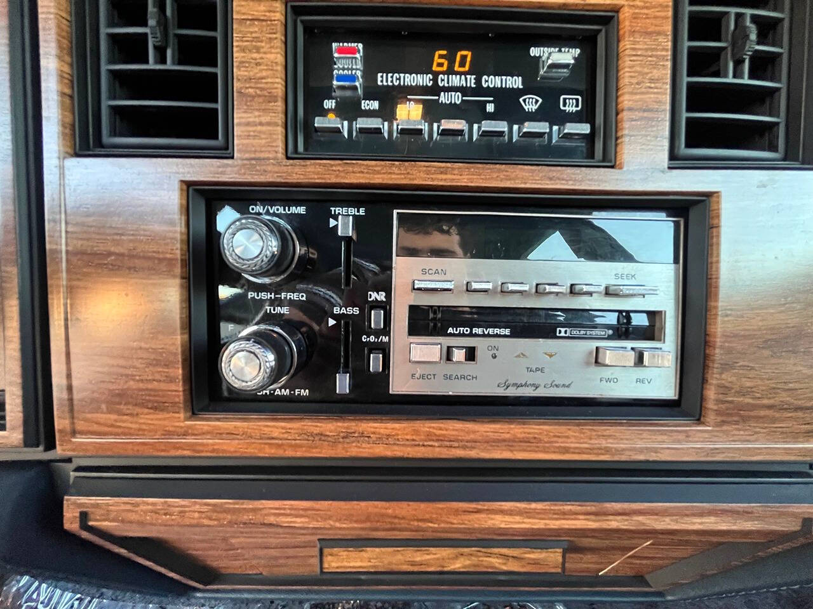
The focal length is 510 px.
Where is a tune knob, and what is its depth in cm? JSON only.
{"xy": [263, 357], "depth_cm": 19.1}
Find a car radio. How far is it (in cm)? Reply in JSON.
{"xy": [446, 302], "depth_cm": 20.6}
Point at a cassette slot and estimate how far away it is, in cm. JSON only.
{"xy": [535, 321], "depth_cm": 20.8}
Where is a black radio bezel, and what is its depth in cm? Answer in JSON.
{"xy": [472, 406], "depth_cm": 21.2}
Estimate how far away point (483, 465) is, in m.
0.213
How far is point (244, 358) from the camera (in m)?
0.192
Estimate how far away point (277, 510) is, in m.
0.206
